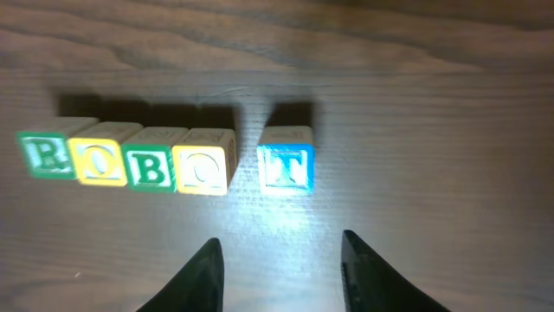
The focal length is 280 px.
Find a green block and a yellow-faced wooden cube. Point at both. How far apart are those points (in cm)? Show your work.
Green block: pixel (43, 141), depth ≈ 15.9 cm
Yellow-faced wooden cube: pixel (95, 148), depth ≈ 15.9 cm
Difference in the image plane ≈ 3.1 cm
Depth difference = 15.9 - 15.9 = 0.0 cm
Distance = sqrt(difference in the image plane^2 + depth difference^2) = sqrt(3.1^2 + 0.0^2) = 3.1 cm
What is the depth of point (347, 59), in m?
0.157
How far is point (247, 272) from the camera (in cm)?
22.8
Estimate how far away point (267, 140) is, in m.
0.156
